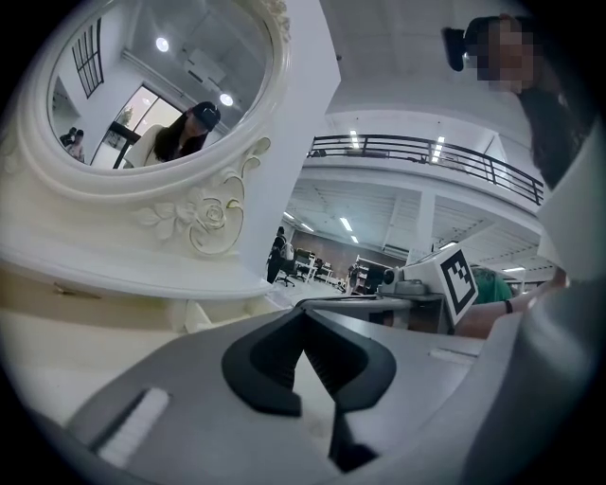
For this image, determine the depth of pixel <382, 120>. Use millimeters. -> 3169 mm
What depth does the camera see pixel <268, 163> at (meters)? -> 0.38 m
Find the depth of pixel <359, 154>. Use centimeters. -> 262 cm
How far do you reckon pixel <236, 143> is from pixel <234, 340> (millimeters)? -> 333 mm
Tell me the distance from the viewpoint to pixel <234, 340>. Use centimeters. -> 6 cm
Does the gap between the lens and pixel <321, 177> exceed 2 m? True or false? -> true
